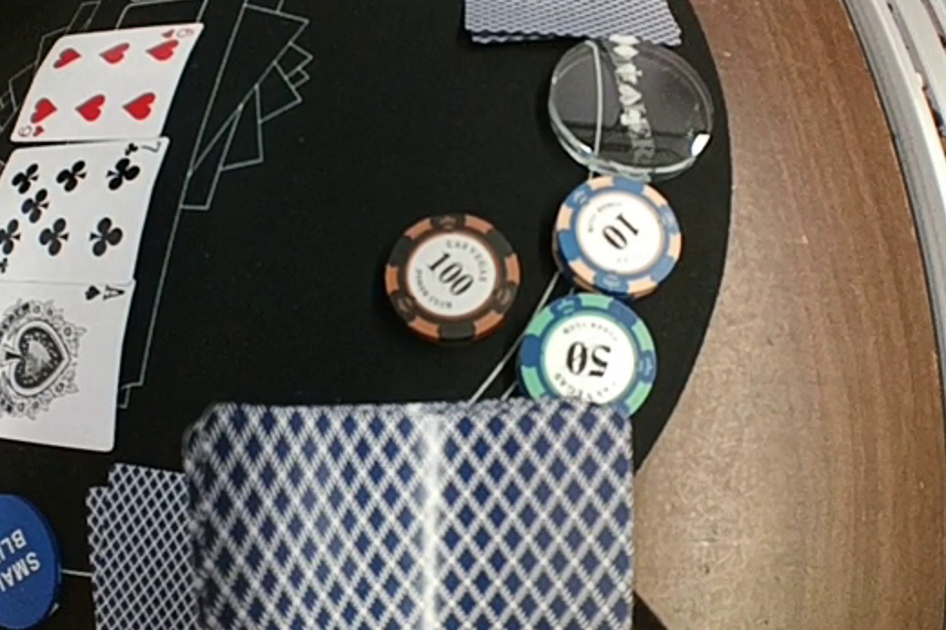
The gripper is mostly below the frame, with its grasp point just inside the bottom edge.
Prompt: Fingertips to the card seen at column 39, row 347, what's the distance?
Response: about 0.177 m

